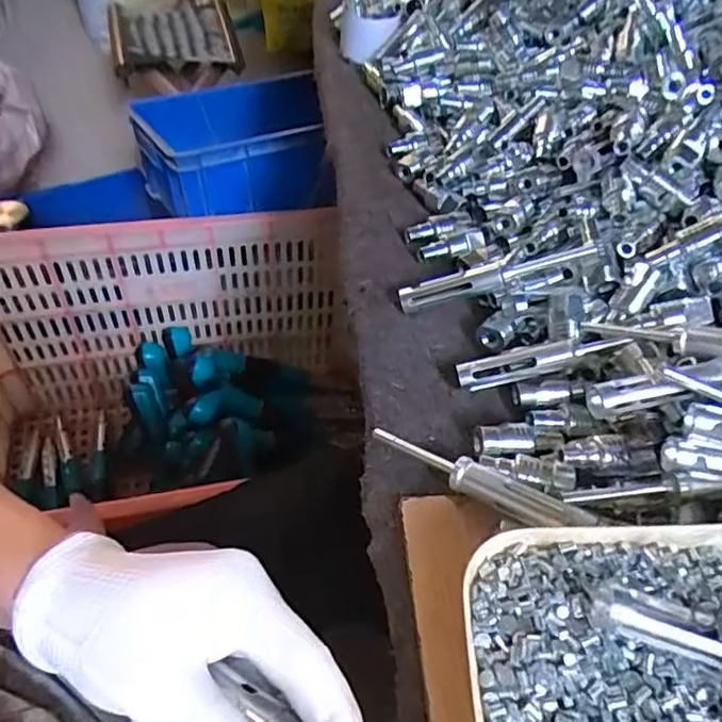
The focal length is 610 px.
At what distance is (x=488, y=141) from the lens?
20.37 inches

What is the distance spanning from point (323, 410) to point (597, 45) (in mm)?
691

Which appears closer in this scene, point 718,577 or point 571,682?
point 571,682

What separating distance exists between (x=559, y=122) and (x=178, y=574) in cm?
43.6

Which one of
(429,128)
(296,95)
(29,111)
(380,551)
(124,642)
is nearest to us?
(124,642)

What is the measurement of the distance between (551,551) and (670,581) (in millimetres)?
50

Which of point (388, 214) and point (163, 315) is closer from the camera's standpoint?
point (388, 214)

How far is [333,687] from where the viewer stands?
9.25 inches

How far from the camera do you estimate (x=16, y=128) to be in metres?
1.287

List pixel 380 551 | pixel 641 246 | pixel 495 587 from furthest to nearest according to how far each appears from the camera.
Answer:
pixel 641 246 → pixel 380 551 → pixel 495 587

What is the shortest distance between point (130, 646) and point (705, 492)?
0.276 metres

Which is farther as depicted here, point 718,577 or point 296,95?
point 296,95

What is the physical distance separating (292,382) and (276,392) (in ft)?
0.113

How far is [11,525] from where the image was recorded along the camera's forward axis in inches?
11.54

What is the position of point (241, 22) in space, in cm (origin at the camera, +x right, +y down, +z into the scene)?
(-42.9, -121.0, 220.0)

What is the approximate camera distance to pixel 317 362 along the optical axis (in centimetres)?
116.6

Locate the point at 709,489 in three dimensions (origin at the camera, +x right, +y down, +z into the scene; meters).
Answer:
(0.176, 0.065, 0.310)

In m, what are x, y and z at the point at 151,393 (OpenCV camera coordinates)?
(-0.321, 0.050, 0.942)

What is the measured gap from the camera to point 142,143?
1.016 m

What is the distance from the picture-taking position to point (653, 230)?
419 millimetres

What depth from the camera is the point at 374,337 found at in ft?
1.394

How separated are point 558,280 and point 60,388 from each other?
89.2cm

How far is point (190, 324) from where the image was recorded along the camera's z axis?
39.63 inches
